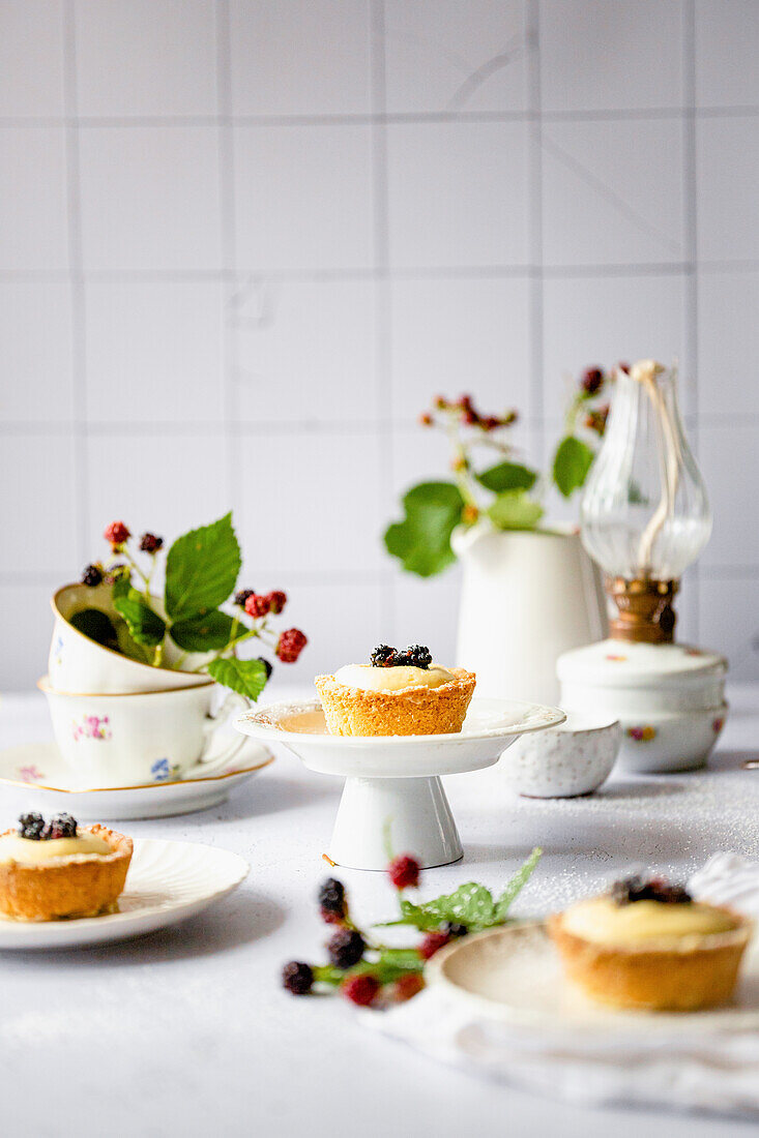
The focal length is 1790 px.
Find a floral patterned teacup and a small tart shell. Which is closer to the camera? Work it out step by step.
Floral patterned teacup: pixel (140, 735), depth ≈ 101.6 cm
Small tart shell: pixel (657, 967), depth ≈ 66.7 cm
Depths: 66.7 < 101.6
Closer: small tart shell
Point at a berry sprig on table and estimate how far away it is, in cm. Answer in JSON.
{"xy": [391, 963], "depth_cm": 73.4}
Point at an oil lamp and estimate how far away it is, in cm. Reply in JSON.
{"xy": [646, 581], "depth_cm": 114.1}
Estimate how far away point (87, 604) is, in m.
1.077
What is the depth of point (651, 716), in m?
1.114
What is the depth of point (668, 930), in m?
0.680
